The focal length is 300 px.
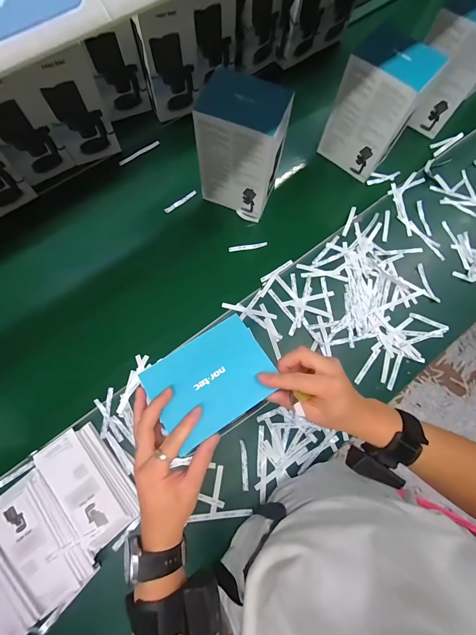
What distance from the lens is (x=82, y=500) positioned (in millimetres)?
511

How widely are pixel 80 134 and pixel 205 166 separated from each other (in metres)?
0.30

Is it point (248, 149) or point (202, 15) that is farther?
point (202, 15)

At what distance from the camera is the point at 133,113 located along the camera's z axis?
77.1 cm

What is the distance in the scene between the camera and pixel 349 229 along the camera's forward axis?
2.305 feet

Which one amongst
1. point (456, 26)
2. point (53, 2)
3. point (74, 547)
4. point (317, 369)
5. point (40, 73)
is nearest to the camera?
point (53, 2)

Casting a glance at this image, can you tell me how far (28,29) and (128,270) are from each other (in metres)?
0.74

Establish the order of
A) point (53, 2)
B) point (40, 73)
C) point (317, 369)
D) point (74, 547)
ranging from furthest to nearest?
1. point (40, 73)
2. point (74, 547)
3. point (317, 369)
4. point (53, 2)

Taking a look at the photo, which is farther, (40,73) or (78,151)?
(78,151)

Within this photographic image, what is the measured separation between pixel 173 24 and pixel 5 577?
3.398 ft

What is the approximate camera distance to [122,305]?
2.568 ft

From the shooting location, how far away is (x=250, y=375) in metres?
0.37

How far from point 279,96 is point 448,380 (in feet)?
4.41

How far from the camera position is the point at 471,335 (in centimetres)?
136.0

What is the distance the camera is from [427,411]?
128.3cm

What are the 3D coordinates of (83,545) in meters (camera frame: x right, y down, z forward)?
(-0.254, 0.376, 0.493)

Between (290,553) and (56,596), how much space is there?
421mm

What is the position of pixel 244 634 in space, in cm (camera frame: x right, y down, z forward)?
(0.7, 34.9, 33.0)

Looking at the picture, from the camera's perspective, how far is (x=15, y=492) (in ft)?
1.68

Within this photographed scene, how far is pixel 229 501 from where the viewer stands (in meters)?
0.54

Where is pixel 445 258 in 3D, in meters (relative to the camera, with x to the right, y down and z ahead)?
(0.479, -0.136, 0.692)

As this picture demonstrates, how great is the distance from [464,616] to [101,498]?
1.668 ft

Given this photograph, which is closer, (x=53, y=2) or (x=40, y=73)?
(x=53, y=2)
